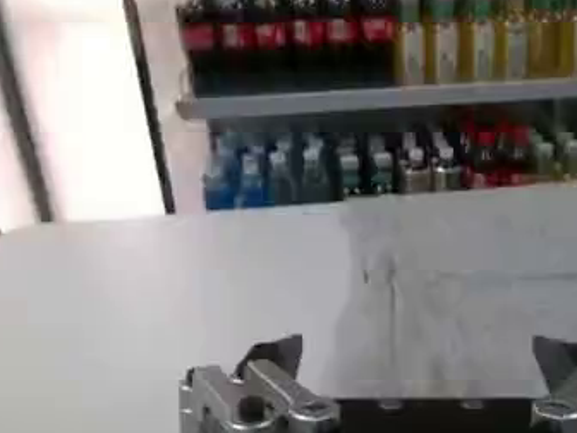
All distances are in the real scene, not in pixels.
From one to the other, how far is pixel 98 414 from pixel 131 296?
0.099m

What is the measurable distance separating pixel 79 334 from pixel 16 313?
0.172 ft

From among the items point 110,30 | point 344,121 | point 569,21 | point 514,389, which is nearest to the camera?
point 514,389

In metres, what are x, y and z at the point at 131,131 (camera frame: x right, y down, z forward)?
(-0.489, -0.273, 1.917)

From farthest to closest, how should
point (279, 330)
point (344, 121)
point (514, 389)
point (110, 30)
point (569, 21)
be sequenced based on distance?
point (110, 30), point (344, 121), point (569, 21), point (279, 330), point (514, 389)

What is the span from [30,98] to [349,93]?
1.198 metres

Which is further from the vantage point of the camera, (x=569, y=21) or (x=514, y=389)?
(x=569, y=21)

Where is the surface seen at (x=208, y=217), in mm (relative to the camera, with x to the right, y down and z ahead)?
(-57, 0, 439)

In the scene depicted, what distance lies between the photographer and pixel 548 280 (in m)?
0.301

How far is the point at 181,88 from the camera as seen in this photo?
1.245 meters

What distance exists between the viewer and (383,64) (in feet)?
3.833

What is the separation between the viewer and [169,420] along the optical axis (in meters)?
0.246

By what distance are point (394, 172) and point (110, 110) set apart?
3.412 feet

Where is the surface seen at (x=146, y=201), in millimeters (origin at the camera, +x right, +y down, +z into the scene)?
(-462, -50, 2009)

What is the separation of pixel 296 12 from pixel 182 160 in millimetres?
459

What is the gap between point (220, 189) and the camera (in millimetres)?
1257

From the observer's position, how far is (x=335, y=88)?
1.154 meters

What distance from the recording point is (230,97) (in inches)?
45.92

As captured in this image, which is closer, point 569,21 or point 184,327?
point 184,327

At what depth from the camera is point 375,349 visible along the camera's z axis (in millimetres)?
267

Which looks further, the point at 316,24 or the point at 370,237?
the point at 316,24

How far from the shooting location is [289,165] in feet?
4.054

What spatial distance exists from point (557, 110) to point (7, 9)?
1.589 meters
